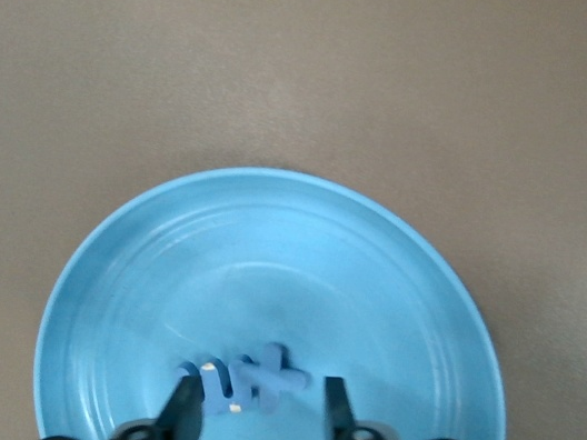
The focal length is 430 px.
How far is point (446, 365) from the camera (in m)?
0.17
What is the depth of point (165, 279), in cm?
19.5
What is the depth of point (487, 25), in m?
0.17
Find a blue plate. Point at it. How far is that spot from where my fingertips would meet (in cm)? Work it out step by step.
Where the fingertips would meet: pixel (261, 415), depth: about 16.4 cm
Blue plate: pixel (229, 261), depth: about 19.2 cm
Ahead = object depth - fingertip depth = 19.2 - 16.4 = 2.8 cm
Right of the fingertips: about -1.6 cm
Down from the fingertips: about -5.8 cm
Straight-line distance = sqrt(ahead^2 + right^2 + down^2) = sqrt(2.8^2 + (-1.6)^2 + (-5.8)^2) = 6.6 cm
